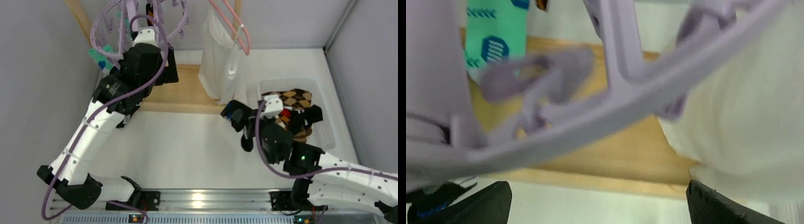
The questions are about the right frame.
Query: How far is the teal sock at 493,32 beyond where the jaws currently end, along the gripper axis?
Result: 14.3 in.
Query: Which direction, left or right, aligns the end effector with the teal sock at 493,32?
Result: Left.
